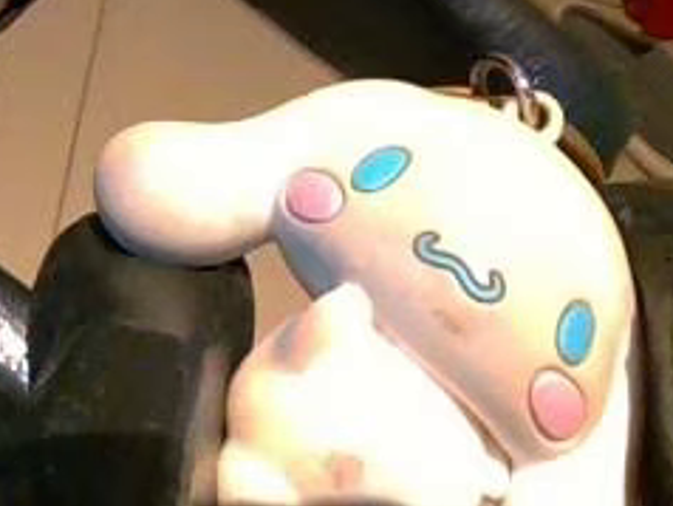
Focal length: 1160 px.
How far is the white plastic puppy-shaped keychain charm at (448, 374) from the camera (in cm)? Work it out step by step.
Physical size ≈ 3.0 cm
Edges: (226, 421), (630, 337)
Size in the image = √((630 - 226)² + (421 - 337)²) = 413 px
Distance from the camera = focal length × physical size / size in the image = 1160 × 3.0 / 413 = 8.4 cm
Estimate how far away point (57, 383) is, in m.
0.08
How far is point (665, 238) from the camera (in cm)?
8.5
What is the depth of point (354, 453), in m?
0.08
